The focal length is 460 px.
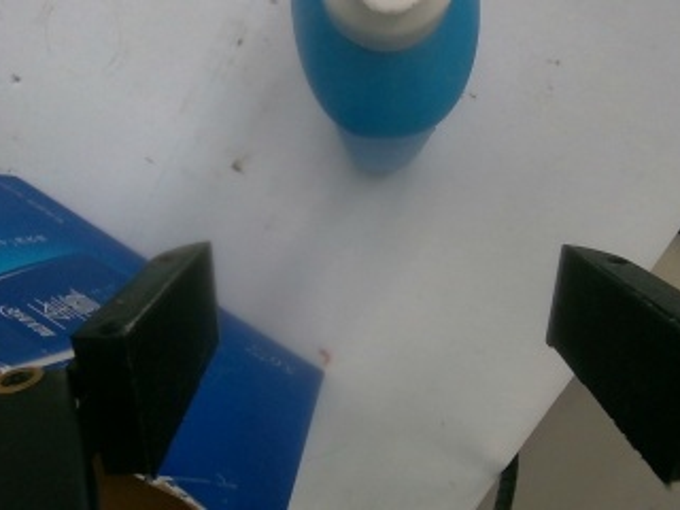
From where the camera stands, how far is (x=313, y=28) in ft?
0.379

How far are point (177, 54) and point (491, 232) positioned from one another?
0.226 metres

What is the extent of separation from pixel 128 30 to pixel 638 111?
31.5cm

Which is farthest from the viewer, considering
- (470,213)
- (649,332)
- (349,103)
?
(470,213)

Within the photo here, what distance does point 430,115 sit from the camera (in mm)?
131

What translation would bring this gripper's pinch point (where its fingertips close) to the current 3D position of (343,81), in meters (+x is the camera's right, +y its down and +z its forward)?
(-0.009, -0.051, 0.007)

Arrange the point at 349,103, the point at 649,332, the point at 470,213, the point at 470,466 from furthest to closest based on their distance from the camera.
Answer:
the point at 470,466 → the point at 470,213 → the point at 349,103 → the point at 649,332

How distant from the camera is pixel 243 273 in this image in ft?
0.985

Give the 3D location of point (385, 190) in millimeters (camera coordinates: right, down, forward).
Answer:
(29, -41, 288)

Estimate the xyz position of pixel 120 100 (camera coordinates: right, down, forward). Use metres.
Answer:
(-0.140, -0.098, 0.290)

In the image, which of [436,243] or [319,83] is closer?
[319,83]

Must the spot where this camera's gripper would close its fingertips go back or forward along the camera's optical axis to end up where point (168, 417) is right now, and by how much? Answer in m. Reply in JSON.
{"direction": "back", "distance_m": 0.030}

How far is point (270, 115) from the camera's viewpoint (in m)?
0.286

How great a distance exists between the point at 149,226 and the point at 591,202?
28.0cm

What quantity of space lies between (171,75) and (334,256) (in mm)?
153

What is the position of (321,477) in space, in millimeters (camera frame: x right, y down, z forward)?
(-12, 153, 316)

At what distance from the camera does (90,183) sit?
0.298m

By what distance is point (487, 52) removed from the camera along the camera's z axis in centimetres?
27.4

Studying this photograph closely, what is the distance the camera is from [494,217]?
0.287 metres

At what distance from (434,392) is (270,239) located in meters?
0.147

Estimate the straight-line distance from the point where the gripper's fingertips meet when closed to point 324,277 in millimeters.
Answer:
186

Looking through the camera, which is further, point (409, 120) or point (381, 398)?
point (381, 398)

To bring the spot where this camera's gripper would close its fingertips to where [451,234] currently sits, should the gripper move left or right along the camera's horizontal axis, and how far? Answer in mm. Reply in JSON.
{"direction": "right", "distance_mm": 60}

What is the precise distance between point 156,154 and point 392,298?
0.583ft

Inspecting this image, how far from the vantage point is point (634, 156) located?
0.277 metres

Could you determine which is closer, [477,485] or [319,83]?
[319,83]

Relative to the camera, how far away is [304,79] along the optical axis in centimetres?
28.2
